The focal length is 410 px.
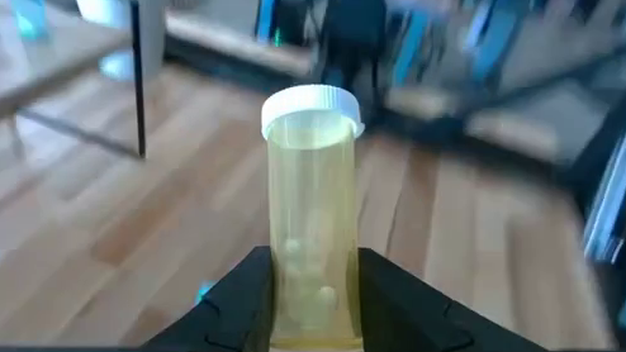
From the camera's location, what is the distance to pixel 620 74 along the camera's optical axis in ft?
1.709

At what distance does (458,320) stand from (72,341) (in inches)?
12.57

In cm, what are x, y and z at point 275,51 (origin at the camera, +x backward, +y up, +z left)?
(-74.4, 22.3, 6.9)

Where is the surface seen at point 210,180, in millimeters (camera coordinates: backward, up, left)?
(-463, -5, 117)

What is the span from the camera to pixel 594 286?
17.90 inches

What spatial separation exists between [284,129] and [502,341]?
0.065 meters

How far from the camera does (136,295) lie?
13.03 inches

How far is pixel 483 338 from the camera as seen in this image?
2.47 inches

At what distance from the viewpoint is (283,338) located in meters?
0.092

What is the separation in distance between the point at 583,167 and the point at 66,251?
0.626 metres

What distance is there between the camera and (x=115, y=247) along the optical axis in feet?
1.194

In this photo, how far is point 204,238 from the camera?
0.394 metres

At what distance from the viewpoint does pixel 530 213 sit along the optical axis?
1.755ft

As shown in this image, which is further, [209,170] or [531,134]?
[531,134]

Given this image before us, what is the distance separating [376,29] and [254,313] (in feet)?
1.828

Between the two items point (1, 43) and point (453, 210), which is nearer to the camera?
point (1, 43)

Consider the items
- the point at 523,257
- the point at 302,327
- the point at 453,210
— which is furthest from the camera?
the point at 453,210

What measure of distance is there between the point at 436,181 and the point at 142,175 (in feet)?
1.199

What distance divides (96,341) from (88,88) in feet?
1.301

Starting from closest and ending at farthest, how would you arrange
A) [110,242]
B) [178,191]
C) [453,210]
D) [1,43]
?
[1,43] → [110,242] → [178,191] → [453,210]

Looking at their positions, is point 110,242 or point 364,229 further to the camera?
point 364,229

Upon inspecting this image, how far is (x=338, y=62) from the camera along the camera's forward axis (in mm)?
597

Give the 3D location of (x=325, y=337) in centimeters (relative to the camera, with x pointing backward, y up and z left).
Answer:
(-9.2, -3.7, -0.3)
